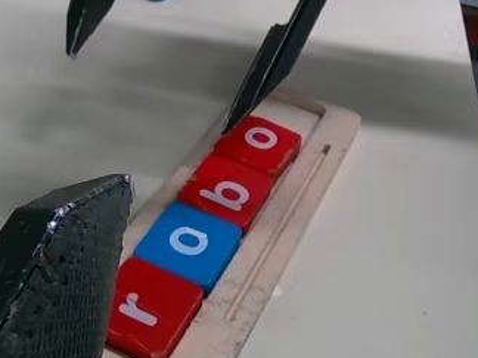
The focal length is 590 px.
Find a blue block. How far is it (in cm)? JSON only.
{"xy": [192, 243], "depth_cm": 22.9}
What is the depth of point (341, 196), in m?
0.28
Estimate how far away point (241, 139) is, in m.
0.28
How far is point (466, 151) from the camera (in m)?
0.32
